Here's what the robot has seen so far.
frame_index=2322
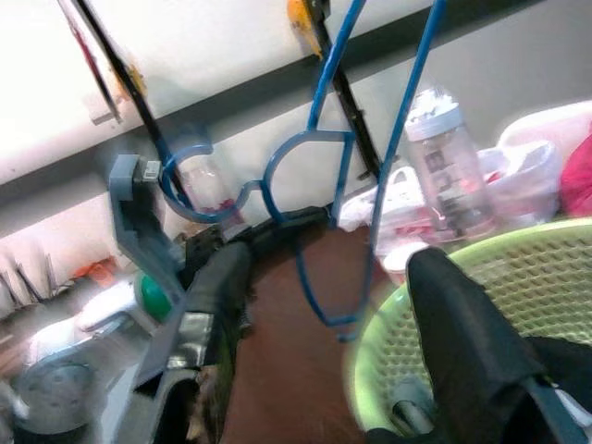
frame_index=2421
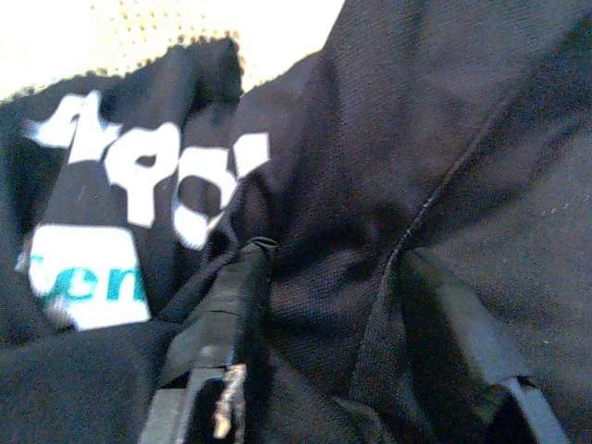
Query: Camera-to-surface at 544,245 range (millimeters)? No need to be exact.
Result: 98 mm
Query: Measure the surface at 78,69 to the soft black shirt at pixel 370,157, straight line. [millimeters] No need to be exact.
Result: 174 mm
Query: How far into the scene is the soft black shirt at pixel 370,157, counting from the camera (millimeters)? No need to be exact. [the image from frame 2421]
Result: 98 mm
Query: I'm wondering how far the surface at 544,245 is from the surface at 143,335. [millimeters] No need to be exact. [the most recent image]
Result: 103 mm
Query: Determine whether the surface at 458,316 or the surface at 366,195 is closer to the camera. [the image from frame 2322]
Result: The surface at 458,316
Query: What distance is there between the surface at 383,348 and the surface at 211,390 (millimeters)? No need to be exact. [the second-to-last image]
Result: 266 mm
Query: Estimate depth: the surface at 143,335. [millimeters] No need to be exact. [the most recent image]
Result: 82 mm
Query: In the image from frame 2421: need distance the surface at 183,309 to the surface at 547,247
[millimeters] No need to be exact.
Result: 96 mm
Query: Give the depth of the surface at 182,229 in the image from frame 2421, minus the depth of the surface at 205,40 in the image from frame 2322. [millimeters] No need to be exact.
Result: -737 mm
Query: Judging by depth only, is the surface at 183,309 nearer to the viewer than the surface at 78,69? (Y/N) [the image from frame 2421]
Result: Y
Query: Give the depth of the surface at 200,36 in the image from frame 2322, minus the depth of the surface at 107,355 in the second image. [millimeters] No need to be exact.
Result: 772 mm
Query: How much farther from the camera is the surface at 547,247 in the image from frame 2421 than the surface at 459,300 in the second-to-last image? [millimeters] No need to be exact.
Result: 21 mm
